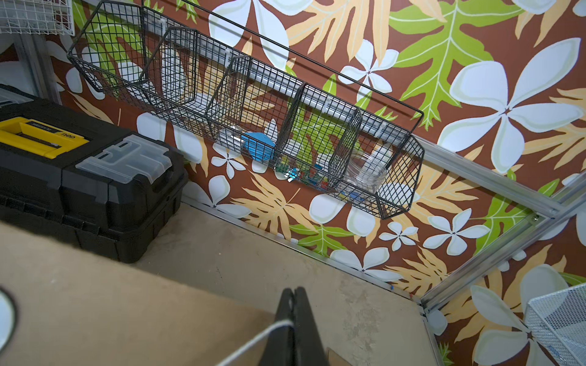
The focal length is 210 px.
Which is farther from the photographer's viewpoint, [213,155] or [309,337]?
[213,155]

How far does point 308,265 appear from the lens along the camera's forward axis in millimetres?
578

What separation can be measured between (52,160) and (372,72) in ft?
1.837

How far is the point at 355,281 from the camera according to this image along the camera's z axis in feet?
1.951

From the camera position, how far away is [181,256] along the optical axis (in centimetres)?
47.2

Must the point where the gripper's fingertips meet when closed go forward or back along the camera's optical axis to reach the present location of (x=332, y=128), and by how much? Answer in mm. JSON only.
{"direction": "forward", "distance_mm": 357}

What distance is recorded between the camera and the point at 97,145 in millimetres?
382

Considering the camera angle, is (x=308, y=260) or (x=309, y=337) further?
(x=308, y=260)

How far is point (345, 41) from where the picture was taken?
370 mm

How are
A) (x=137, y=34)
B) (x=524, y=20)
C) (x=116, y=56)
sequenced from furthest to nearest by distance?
1. (x=116, y=56)
2. (x=137, y=34)
3. (x=524, y=20)

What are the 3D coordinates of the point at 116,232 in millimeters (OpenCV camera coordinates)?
(-302, 81, 352)

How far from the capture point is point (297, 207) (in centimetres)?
58.1

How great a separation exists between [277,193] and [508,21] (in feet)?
1.728

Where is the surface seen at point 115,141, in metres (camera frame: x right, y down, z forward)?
(-0.348, -0.075, 0.405)

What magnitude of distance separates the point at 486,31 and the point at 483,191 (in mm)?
305

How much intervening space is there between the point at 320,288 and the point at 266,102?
449 millimetres

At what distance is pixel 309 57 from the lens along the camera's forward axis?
393 millimetres

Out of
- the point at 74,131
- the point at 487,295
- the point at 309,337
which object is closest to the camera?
the point at 309,337

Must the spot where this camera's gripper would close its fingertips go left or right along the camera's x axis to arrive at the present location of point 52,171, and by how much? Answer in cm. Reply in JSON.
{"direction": "left", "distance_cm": 37.1}

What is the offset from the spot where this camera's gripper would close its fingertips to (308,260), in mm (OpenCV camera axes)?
(47, 158, 494)

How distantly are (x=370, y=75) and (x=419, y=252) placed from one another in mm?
469

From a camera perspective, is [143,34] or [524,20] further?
[143,34]

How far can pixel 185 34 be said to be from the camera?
1.259ft

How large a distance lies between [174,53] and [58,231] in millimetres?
384

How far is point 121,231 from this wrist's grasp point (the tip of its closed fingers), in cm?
39.3

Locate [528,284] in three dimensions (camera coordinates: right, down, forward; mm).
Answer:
(521, 210, 450)

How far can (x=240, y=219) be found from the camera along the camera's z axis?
25.11 inches
